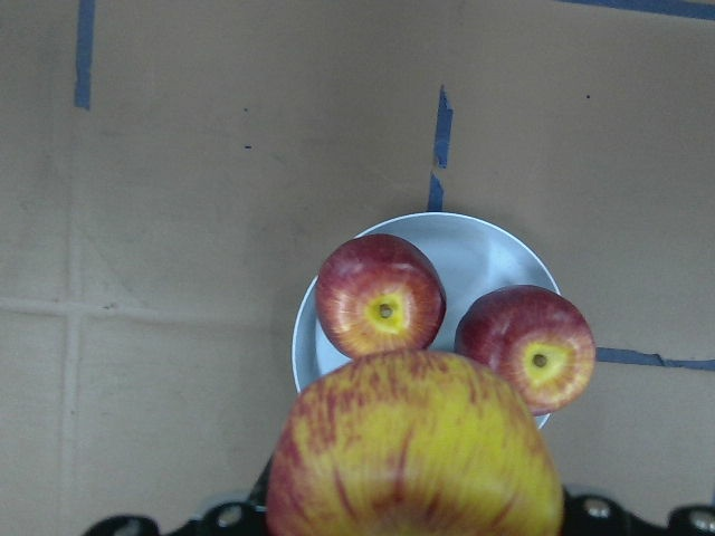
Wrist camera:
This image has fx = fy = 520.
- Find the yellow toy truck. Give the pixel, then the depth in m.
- Not found.
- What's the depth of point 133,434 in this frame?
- 0.358 m.
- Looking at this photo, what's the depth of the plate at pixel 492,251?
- 0.343 m.
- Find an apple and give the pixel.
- 413,446
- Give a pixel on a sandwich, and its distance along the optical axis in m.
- Not in frame.
